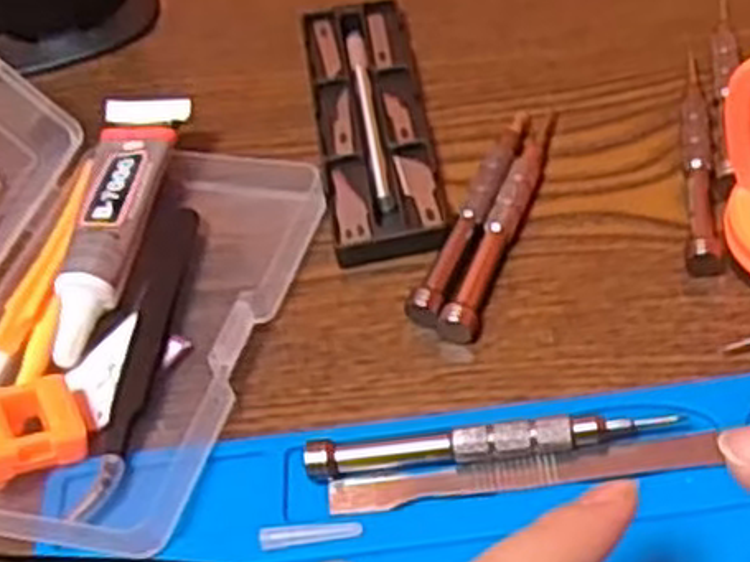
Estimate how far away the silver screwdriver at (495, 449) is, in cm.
31.5
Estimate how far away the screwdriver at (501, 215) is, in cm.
37.1
